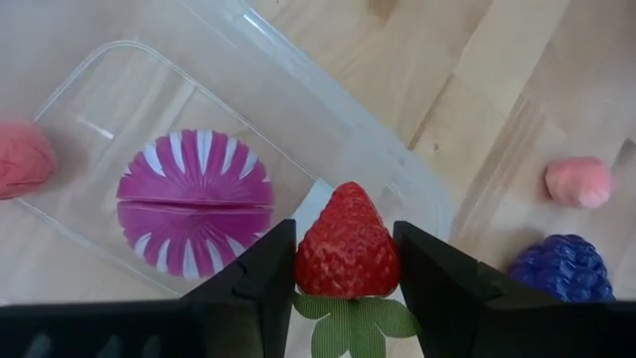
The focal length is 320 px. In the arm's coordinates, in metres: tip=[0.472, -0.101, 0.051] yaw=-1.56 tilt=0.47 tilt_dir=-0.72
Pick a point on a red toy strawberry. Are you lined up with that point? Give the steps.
Red toy strawberry: at (347, 244)
Going straight down, the gripper lands at: (350, 238)
Offset right in the image ≈ -0.010 m
Offset up in the image ≈ 0.002 m
Image right, in the arm's axes = (cos(yaw), sin(yaw)) = (cos(-1.56), sin(-1.56)) = (0.011, -1.000)
Image up, in the arm's axes = (-sin(yaw), cos(yaw)) = (1.000, 0.011)
Move = offset right · image right + offset up · image up = -0.010 · (0.011, -1.000) + 0.002 · (1.000, 0.011) = (0.002, 0.010) m
Goal = tip + move = (0.472, -0.101) + (0.002, 0.010) = (0.474, -0.091) m
Distance to move = √(0.002² + 0.010²) = 0.010 m
Lined up (within 0.02 m)? 0.010 < 0.02, so yes
